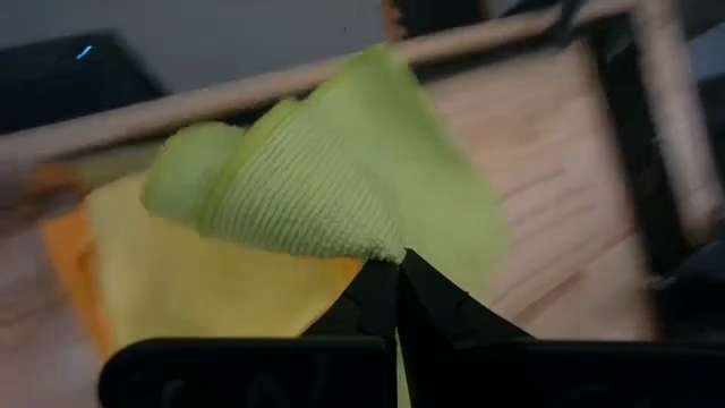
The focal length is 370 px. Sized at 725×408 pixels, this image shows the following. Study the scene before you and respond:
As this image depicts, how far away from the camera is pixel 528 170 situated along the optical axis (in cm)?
38.4

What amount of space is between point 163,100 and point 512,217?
0.32 m

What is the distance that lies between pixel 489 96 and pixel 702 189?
0.40 metres

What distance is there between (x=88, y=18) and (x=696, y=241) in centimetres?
69.2

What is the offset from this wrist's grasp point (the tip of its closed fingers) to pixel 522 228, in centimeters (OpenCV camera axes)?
(15.2, 0.2, 26.8)

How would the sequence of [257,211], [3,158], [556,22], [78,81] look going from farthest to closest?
[556,22]
[78,81]
[3,158]
[257,211]

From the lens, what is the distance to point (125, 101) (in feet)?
0.80

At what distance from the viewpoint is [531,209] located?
1.258 feet

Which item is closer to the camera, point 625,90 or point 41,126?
point 41,126

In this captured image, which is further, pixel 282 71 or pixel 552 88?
pixel 552 88

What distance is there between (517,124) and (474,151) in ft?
0.21

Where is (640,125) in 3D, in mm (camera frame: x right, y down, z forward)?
(345, -103, 454)

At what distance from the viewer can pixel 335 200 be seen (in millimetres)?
103

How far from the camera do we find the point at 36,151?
0.690 feet

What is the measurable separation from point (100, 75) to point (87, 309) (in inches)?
5.94

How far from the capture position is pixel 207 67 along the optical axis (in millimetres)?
261

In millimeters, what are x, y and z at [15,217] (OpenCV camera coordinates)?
(-210, 6, 218)

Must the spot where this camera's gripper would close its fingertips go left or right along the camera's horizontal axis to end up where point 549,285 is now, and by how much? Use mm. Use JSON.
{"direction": "right", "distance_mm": 188}

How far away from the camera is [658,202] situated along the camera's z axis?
0.47 metres

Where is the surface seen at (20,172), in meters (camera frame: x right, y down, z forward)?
(-0.199, -0.020, 0.210)

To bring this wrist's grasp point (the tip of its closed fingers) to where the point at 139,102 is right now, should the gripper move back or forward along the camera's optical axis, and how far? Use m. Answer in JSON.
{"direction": "forward", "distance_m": 0.132}

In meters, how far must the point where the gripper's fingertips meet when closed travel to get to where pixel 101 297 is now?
0.21

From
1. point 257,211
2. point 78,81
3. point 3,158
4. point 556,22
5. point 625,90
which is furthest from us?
point 625,90

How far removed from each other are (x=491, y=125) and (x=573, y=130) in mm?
123

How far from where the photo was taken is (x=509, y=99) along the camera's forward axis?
1.230 feet

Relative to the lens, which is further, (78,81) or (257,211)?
(78,81)

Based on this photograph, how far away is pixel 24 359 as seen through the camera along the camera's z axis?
8.58 inches
